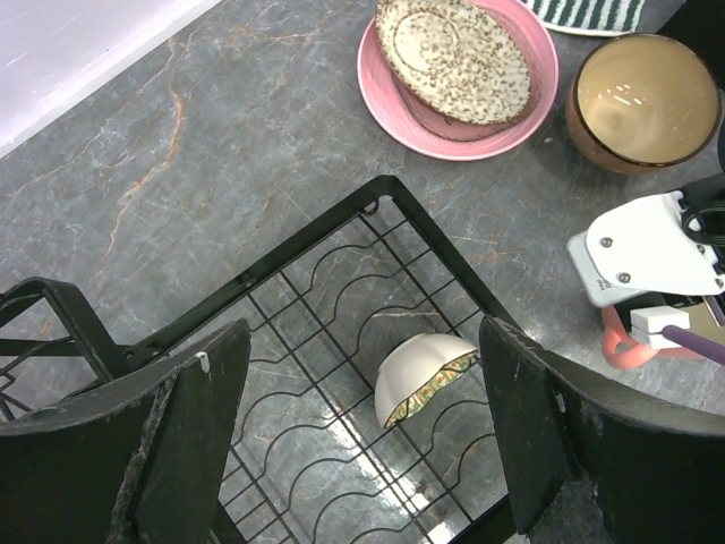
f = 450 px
Q1. Would a small pan to the left move the tan bowl at (642, 102) closer to the edge of the picture?
A1. Yes

Q2. Someone directly in front of the camera, looking back at it, wants to face the tan bowl at (642, 102). Should they turn left or right?
A2. Left

